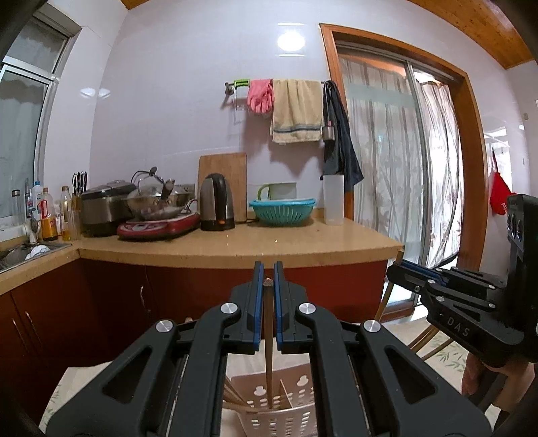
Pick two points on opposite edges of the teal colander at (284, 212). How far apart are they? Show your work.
Actual size ≈ 22.5 cm
Opposite edges: (255, 213), (311, 212)
Size in the image = √((311 − 255)² + (213 − 212)²) = 56 px
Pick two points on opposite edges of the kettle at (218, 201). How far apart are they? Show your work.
Actual size ≈ 13.7 cm
Opposite edges: (199, 202), (232, 201)
Size in the image = √((232 − 199)² + (202 − 201)²) = 33 px
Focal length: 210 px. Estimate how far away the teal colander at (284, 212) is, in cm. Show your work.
Distance = focal length × actual size ÷ size in the image = 210 × 22.5 ÷ 56 = 84.4 cm
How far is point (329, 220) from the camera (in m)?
0.85
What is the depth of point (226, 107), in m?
1.00
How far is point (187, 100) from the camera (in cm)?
99.8
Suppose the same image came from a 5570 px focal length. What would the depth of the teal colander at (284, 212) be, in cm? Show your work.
Distance = focal length × actual size ÷ size in the image = 5570 × 22.5 ÷ 56 = 2237.9 cm
